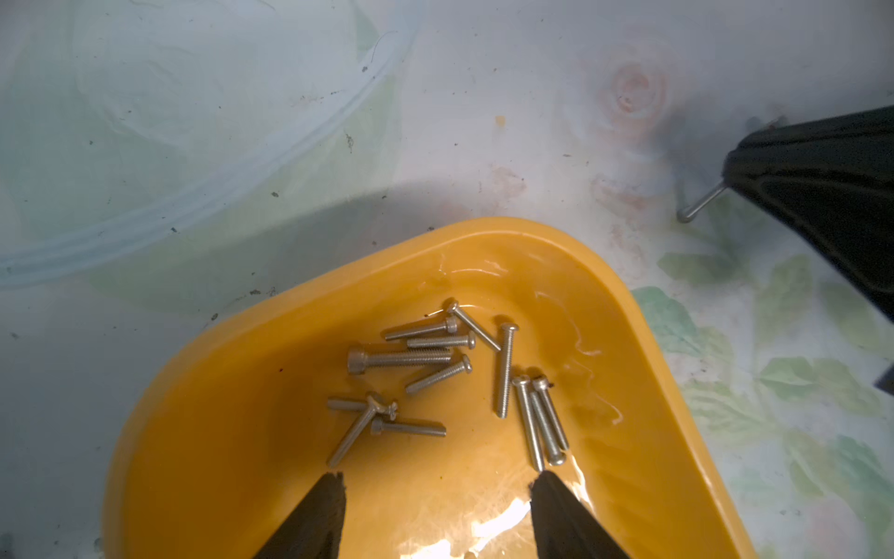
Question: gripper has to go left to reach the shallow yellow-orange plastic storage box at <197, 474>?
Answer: Yes.

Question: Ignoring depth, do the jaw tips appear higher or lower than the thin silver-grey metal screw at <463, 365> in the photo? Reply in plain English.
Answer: In the photo, the jaw tips appear lower than the thin silver-grey metal screw at <463, 365>.

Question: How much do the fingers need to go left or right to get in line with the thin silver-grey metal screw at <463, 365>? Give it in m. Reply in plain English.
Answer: The side offset from the fingertips to the thin silver-grey metal screw at <463, 365> works out to 0.013 m to the right.

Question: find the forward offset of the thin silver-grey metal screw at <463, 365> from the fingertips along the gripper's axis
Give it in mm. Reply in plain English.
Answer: The forward distance from the fingertips along the tool axis to the thin silver-grey metal screw at <463, 365> is 59 mm.

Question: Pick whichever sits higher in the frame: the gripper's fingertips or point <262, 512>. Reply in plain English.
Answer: In the frame, the gripper's fingertips appear higher than point <262, 512>.

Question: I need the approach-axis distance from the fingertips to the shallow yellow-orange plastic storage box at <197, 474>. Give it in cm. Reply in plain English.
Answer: Looking down the gripper's axis, the fingertips are behind the shallow yellow-orange plastic storage box at <197, 474> by 0.6 cm.

